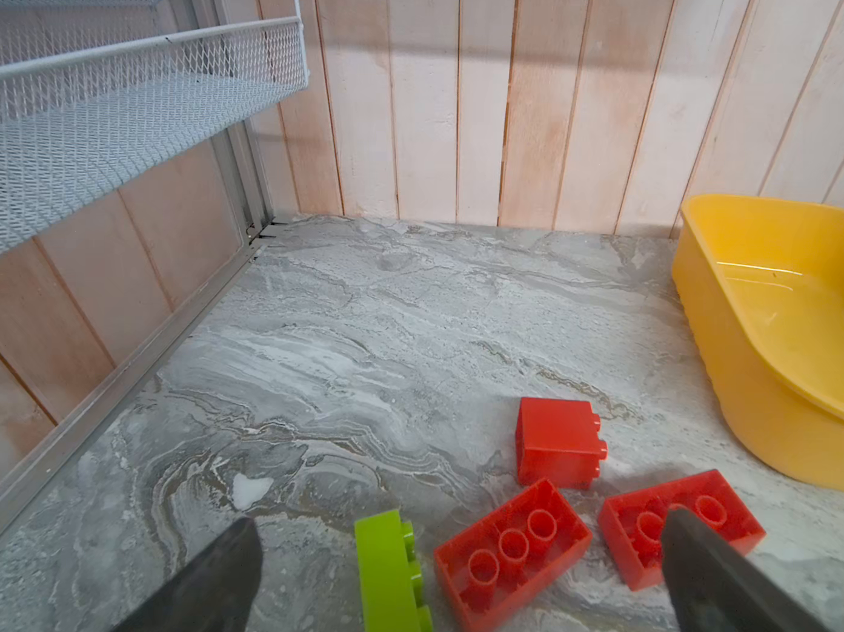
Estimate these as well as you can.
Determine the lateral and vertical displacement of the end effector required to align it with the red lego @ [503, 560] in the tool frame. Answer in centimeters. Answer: right: 2 centimeters and down: 8 centimeters
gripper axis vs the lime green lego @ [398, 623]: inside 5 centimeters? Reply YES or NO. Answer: NO
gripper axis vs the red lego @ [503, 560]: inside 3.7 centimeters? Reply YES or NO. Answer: NO
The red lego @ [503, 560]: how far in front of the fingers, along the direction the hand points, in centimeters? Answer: 5 centimeters
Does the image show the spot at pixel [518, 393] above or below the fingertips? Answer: above
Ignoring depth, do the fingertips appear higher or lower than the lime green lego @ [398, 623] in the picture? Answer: higher
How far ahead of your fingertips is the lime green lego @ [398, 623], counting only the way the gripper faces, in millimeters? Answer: 19 millimeters
